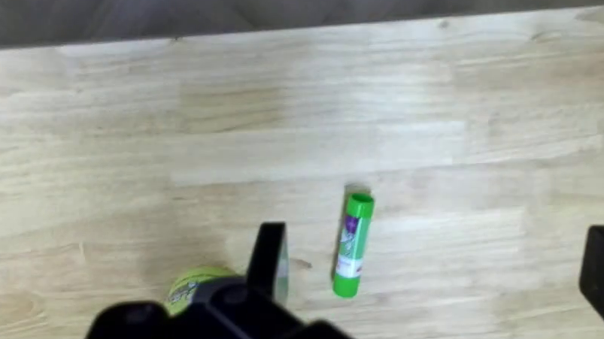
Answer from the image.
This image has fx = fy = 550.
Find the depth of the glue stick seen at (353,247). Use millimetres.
525 millimetres
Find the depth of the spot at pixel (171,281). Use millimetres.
568 millimetres
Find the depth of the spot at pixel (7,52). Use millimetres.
489 millimetres
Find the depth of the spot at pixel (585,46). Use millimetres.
480 millimetres
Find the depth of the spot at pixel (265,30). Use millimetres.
481 millimetres
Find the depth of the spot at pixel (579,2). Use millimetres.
1129 millimetres
